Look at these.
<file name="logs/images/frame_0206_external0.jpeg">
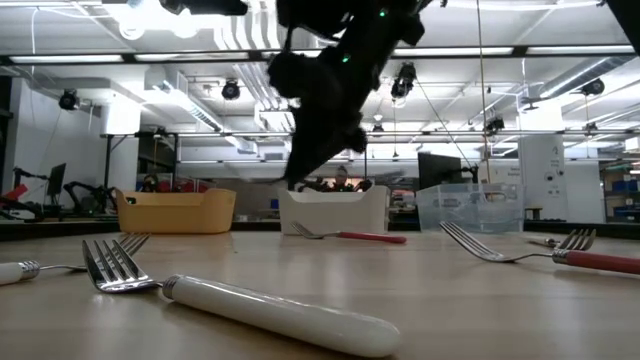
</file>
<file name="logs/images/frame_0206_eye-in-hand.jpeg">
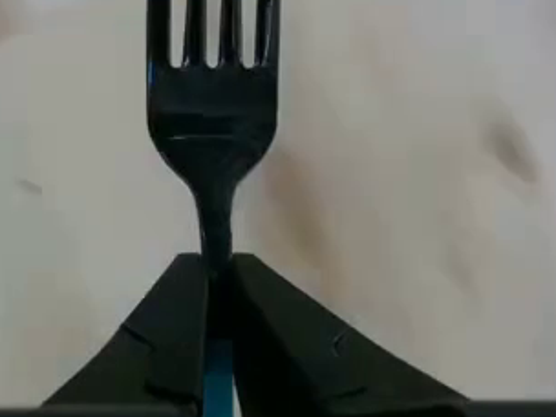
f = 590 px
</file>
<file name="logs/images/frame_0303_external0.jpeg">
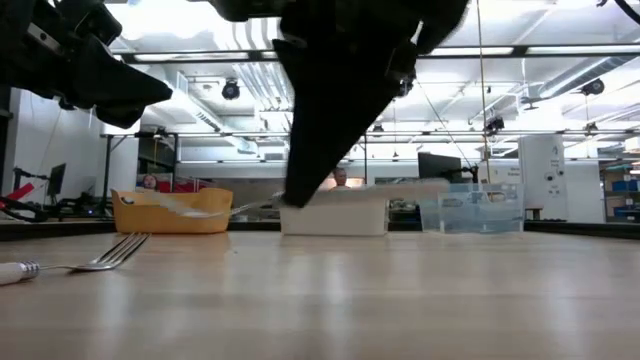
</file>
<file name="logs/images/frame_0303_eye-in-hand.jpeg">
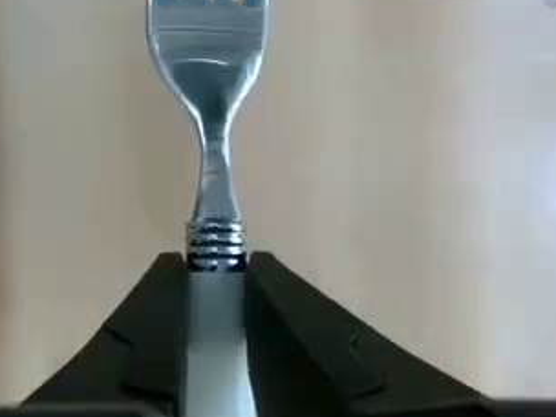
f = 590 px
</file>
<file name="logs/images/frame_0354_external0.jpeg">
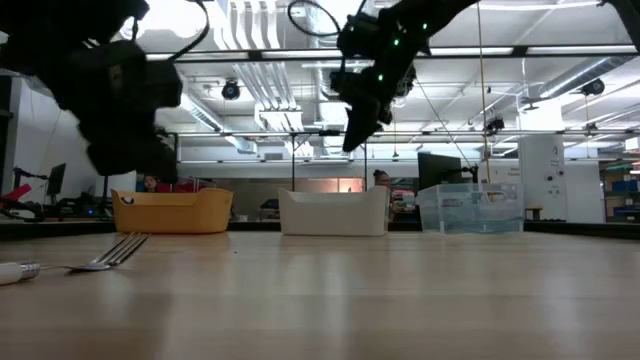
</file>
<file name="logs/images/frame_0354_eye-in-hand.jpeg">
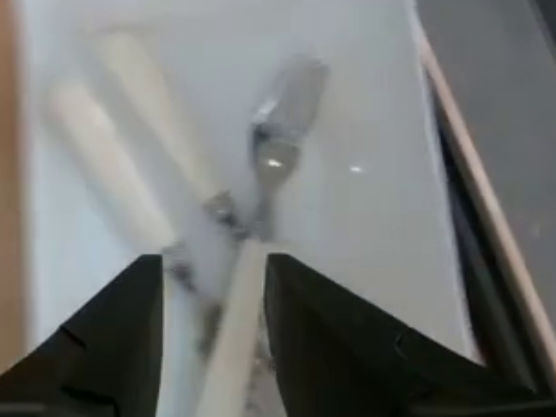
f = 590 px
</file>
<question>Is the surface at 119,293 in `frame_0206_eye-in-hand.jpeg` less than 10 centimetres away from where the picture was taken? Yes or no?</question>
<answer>no</answer>
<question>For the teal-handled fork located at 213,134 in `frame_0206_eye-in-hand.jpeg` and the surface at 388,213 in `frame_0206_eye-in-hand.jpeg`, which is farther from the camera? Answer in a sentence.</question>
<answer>Between the teal-handled fork located at 213,134 in `frame_0206_eye-in-hand.jpeg` and the surface at 388,213 in `frame_0206_eye-in-hand.jpeg`, the one lying at greater depth is the surface at 388,213 in `frame_0206_eye-in-hand.jpeg`.</answer>
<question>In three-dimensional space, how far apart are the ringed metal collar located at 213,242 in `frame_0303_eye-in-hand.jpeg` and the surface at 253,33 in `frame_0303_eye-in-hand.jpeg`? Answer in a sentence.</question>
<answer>In the real scene, the ringed metal collar located at 213,242 in `frame_0303_eye-in-hand.jpeg` and the surface at 253,33 in `frame_0303_eye-in-hand.jpeg` are separated by 4.0 centimetres, point to point.</answer>
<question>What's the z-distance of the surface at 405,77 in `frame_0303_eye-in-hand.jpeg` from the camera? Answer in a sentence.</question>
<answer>The range from the camera to the surface at 405,77 in `frame_0303_eye-in-hand.jpeg` is 16.9 centimetres.</answer>
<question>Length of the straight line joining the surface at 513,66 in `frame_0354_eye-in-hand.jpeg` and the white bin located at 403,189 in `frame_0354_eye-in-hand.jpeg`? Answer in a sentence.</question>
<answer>Measured in 3D, the distance from the surface at 513,66 in `frame_0354_eye-in-hand.jpeg` to the white bin located at 403,189 in `frame_0354_eye-in-hand.jpeg` is 135.3 centimetres.</answer>
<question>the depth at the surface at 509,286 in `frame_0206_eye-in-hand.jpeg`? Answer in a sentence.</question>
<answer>Measured from the camera, the surface at 509,286 in `frame_0206_eye-in-hand.jpeg` is 18.6 centimetres away.</answer>
